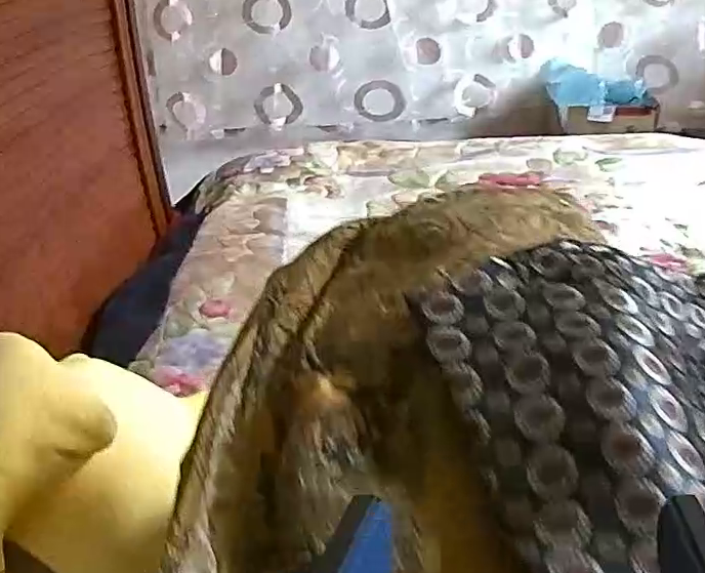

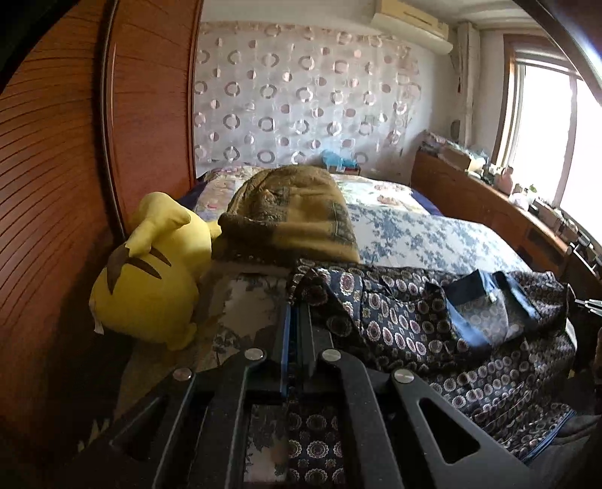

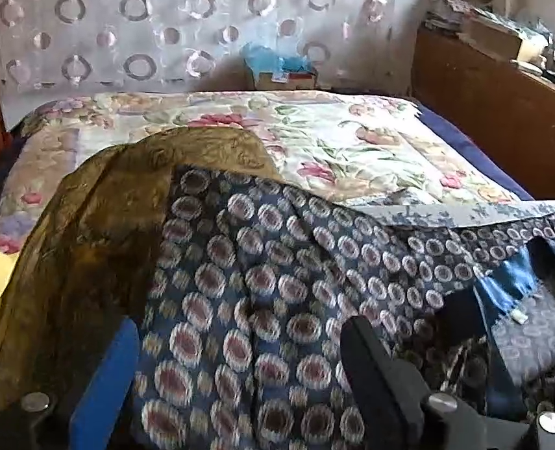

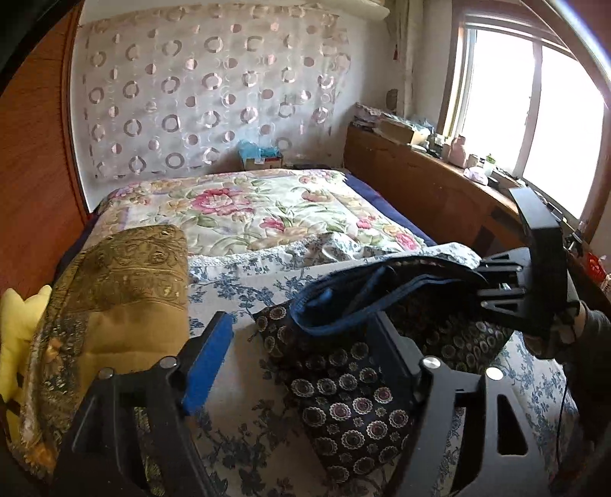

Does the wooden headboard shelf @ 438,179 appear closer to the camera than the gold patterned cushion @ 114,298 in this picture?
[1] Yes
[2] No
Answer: 2
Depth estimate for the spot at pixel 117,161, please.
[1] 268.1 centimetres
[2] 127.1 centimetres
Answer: 2
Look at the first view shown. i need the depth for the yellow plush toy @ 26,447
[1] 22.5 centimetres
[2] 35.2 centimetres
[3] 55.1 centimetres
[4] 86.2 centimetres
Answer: 2
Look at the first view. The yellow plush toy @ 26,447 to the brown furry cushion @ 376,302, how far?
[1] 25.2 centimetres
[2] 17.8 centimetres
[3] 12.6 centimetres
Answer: 1
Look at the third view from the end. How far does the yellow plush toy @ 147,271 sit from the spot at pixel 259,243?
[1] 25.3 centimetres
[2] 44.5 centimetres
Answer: 1
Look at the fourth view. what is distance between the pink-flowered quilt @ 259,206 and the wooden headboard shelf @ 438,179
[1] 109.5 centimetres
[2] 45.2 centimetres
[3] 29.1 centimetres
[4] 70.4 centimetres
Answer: 1
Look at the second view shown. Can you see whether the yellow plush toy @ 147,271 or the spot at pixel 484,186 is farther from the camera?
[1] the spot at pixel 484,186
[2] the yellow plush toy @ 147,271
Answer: 1
